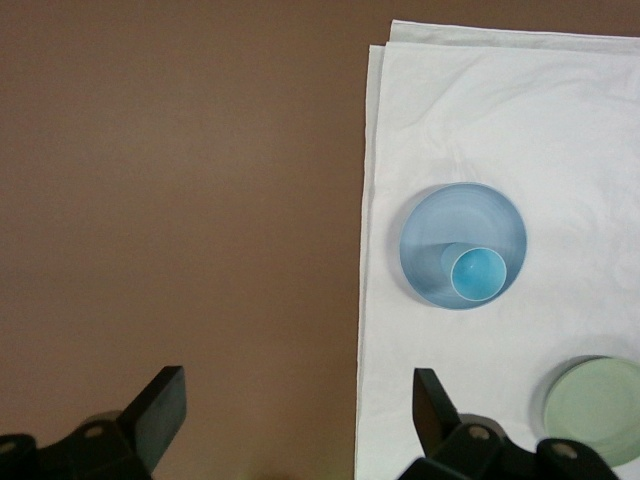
<question>What distance is point 295,115 from the camera at in millimeters?</question>
<answer>About 581 mm.</answer>
<question>If you stretched a string from the cup at 477,273 straight to the blue plate at 440,214, how long would it be in millimeters?</question>
<answer>About 104 mm.</answer>
<question>What's the z-distance of the cup at 477,273 from the camera in millimeters?</question>
<answer>About 566 mm.</answer>
<question>What's the depth to the blue plate at 440,214 in millimeters?</question>
<answer>About 597 mm.</answer>
<question>Find the distance between point 5,192 and the camera. I need it in millimeters.</question>
<answer>About 597 mm.</answer>
<question>What's the camera depth reading for point 382,136 in millimeters?</question>
<answer>About 584 mm.</answer>
<question>So how far is point 427,30 from point 382,136 in millimeters?</question>
<answer>About 164 mm.</answer>
